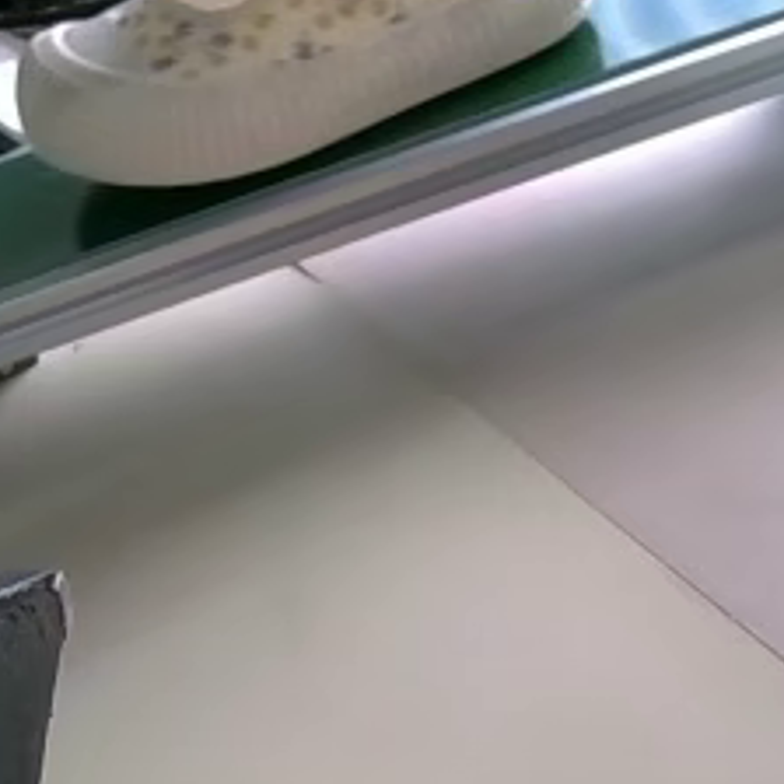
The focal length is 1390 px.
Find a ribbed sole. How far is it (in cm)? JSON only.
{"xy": [110, 127], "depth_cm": 34.3}
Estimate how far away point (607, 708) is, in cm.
29.4
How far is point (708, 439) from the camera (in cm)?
34.9
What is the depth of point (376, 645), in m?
0.325
